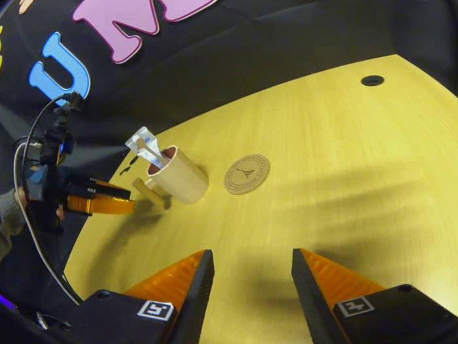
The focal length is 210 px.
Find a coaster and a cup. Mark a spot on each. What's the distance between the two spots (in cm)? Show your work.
Coaster: at (248, 173), depth ≈ 36.5 cm
Cup: at (180, 177), depth ≈ 35.4 cm
Difference in the image plane ≈ 11.8 cm
Depth difference = 36.5 − 35.4 = 1.1 cm
Distance = √(difference in the image plane² + depth difference²) = √(11.8² + 1.1²) = 11.9 cm
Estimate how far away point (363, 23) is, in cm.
35.2
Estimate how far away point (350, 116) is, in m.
0.335
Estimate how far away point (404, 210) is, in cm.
17.6
